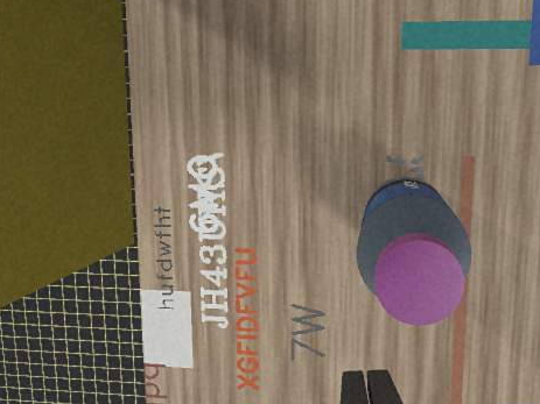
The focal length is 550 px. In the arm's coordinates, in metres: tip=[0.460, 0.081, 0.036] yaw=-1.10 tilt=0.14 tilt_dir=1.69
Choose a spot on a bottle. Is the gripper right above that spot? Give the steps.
Bottle: at (413, 255)
Spot straight below the gripper: (372, 283)
Error right in the image ≈ 0.015 m
Error up in the image ≈ 0.018 m
Image right, in the arm's axes = (cos(yaw), sin(yaw)) = (cos(-1.10), sin(-1.10)) = (0.454, -0.891)
Image up, in the arm's axes = (-sin(yaw), cos(yaw)) = (0.891, 0.454)
Move = error right · image right + error up · image up = 0.015 · (0.454, -0.891) + 0.018 · (0.891, 0.454) = (0.023, -0.005) m
Target = tip + move = (0.460, 0.081) + (0.023, -0.005) = (0.483, 0.076) m
Distance to move = √(0.023² + (-0.005)²) = 0.024 m
Lined up (within 0.02 m)? 0.024 ≥ 0.02, so no
